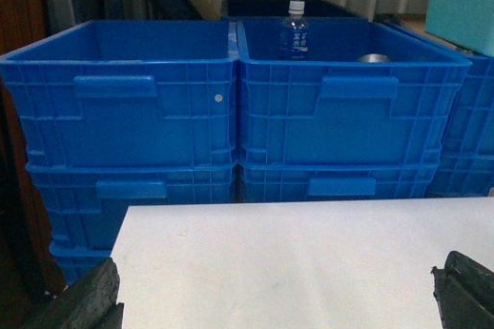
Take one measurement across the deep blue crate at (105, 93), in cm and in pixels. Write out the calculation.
Actual span ≈ 29.2 cm
Edge pixels: (11, 93), (235, 93)
Span in the image = 235 - 11 = 224 px
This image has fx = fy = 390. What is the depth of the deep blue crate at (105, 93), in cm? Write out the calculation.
Depth = focal length * actual span / span in the image = 390 * 29.2 / 224 = 50.8 cm
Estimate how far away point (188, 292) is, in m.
0.43
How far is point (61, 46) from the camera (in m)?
0.64
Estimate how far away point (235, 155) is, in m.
0.59
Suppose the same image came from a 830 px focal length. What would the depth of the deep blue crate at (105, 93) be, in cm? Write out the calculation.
Depth = focal length * actual span / span in the image = 830 * 29.2 / 224 = 108.2 cm
